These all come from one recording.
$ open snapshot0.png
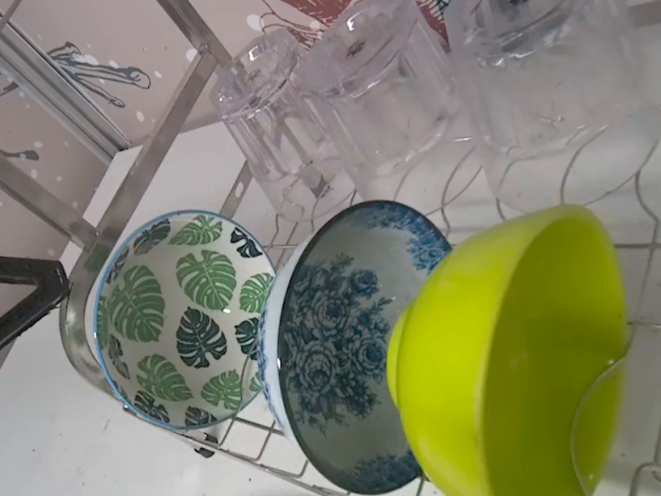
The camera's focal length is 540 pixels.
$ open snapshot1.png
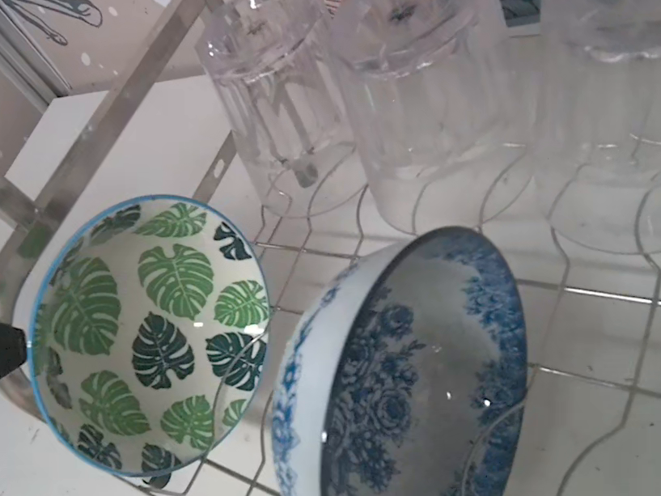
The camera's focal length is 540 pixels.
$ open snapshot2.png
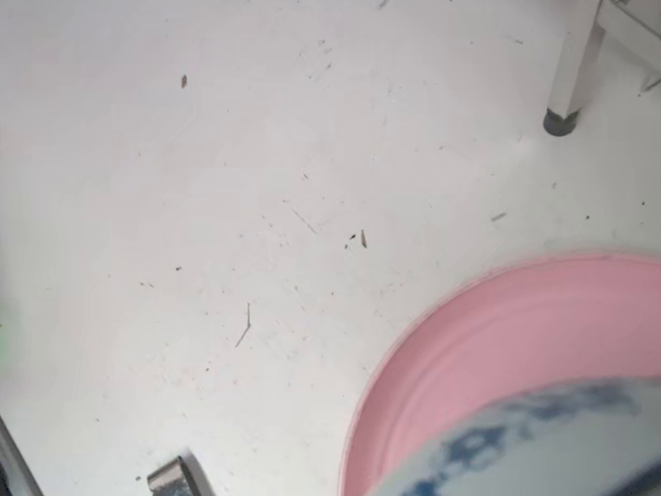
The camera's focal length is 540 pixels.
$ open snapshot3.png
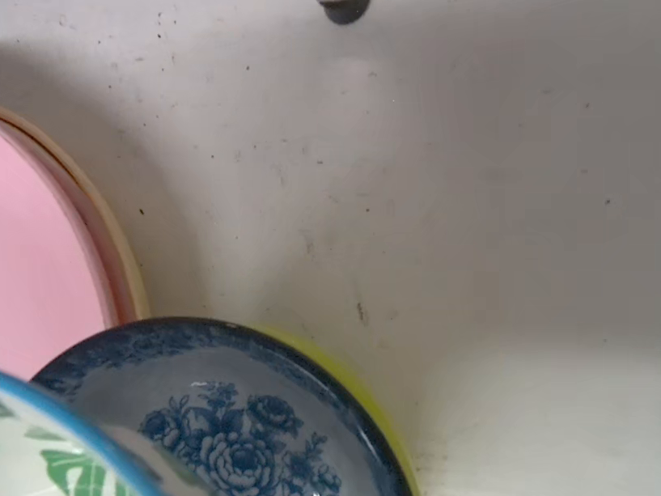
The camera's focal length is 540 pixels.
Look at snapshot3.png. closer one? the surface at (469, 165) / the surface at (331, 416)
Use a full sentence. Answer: Of the surface at (469, 165) and the surface at (331, 416), nearest the camera position is the surface at (331, 416).
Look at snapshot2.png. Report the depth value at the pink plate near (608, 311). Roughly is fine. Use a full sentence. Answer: The camera sees the pink plate near (608, 311) at a depth of 244 mm.
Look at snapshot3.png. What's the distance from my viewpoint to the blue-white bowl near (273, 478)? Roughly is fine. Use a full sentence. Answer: The range from the camera to the blue-white bowl near (273, 478) is 117 mm.
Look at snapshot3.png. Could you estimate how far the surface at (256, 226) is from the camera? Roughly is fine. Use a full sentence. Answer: Measured from the camera, the surface at (256, 226) is 207 mm away.
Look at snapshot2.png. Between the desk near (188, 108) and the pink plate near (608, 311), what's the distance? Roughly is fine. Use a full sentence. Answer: As the crow flies, the desk near (188, 108) to the pink plate near (608, 311) is 277 mm.
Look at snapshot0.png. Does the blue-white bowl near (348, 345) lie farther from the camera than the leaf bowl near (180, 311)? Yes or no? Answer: No.
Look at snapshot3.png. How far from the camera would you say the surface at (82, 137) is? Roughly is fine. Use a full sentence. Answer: The z-distance from the camera to the surface at (82, 137) is 231 mm.
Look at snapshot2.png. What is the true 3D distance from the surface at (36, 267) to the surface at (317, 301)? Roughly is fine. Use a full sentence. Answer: From the surface at (36, 267) to the surface at (317, 301) it is 193 mm.
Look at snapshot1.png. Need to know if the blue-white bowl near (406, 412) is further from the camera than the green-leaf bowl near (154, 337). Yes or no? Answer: No.
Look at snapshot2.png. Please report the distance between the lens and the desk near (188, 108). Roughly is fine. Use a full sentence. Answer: Relative to the camera, the desk near (188, 108) sits at a depth of 376 mm.
